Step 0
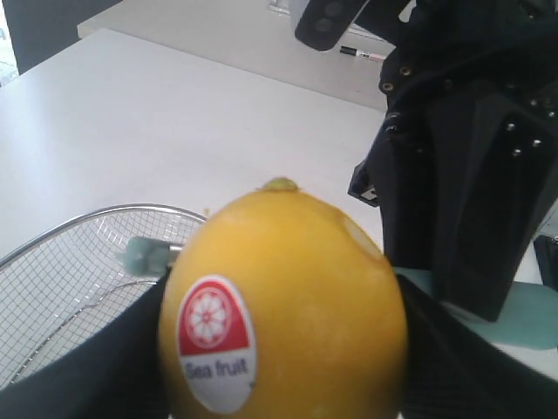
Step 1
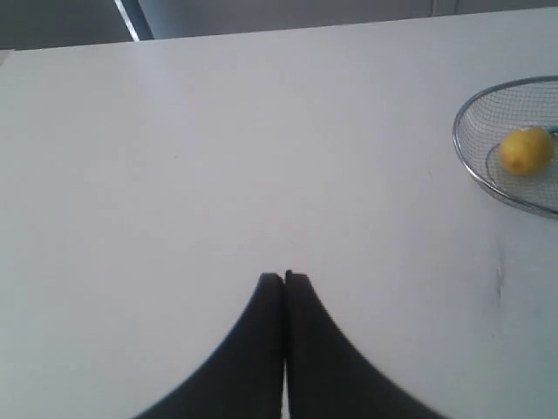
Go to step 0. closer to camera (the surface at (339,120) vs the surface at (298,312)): surface at (298,312)
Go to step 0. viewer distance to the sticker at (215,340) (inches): 3.1
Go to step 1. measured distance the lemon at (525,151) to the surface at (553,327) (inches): 7.6
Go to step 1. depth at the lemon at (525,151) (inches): 19.6
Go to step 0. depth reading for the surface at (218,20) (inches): 35.0
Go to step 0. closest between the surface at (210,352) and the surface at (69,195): surface at (210,352)
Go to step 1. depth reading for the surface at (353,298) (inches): 19.3
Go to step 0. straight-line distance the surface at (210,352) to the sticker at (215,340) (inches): 0.1
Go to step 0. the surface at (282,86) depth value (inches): 29.9
